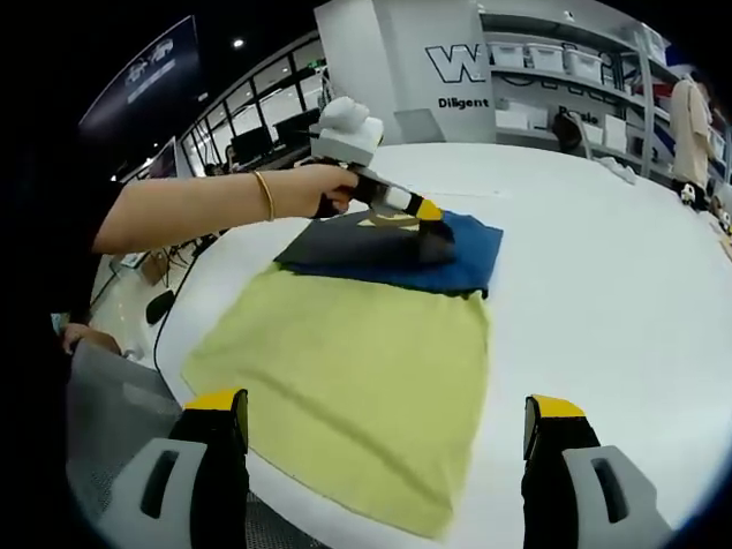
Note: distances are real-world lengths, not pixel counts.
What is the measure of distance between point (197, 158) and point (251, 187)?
698.9 centimetres

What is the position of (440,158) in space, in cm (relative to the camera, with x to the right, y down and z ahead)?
(24.3, -38.8, 71.6)

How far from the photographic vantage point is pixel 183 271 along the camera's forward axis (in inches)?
21.23

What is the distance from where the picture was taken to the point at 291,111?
322.2 cm

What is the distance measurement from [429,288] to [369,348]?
98 mm

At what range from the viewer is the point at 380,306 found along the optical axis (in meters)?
0.272

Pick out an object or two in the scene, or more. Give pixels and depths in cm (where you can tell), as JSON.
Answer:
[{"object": "garment", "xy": [355, 354], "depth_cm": 22.9}, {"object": "tabletop", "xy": [609, 296]}]

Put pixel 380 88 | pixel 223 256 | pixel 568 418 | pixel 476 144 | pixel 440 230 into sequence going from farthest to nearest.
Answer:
pixel 380 88 > pixel 476 144 > pixel 223 256 > pixel 440 230 > pixel 568 418

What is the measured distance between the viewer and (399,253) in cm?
33.6

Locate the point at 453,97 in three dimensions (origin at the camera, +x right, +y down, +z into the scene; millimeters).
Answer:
(872, -1864, 1921)

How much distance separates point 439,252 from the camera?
0.996 feet

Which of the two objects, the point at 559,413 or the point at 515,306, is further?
the point at 515,306

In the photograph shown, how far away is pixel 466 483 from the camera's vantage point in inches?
4.45

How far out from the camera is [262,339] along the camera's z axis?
10.77 inches

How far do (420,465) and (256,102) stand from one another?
4.989m

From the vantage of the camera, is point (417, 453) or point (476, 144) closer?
point (417, 453)

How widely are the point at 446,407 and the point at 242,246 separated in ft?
1.759

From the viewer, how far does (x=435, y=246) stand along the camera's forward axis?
30.7cm
